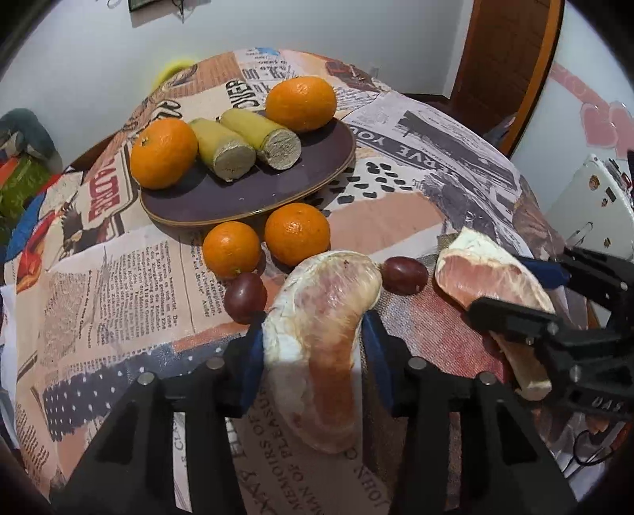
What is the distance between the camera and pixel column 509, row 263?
That's 0.111 meters.

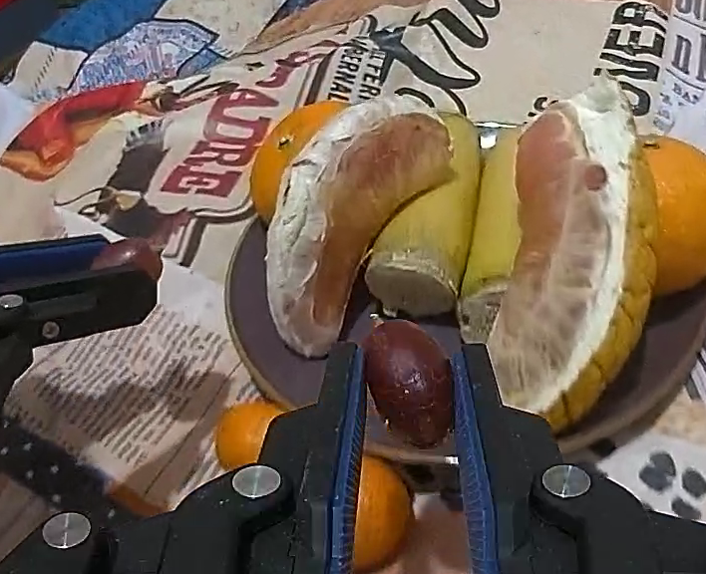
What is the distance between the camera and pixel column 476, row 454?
That's 0.085 meters.

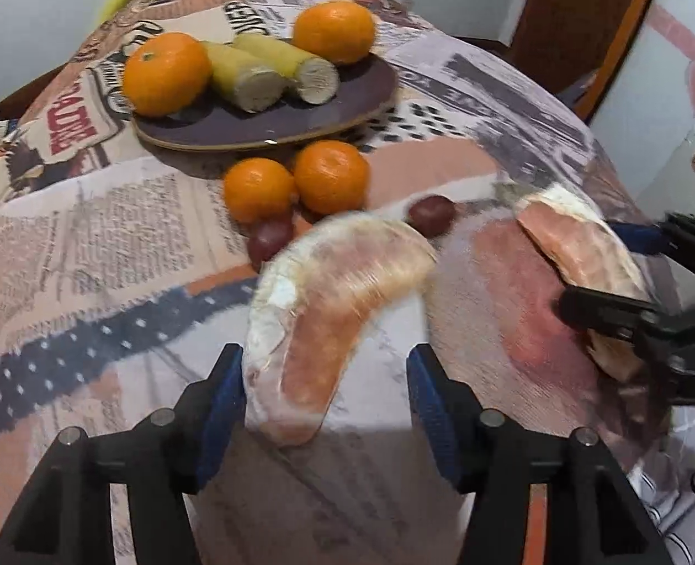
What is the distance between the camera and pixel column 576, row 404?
That's 0.117 meters.

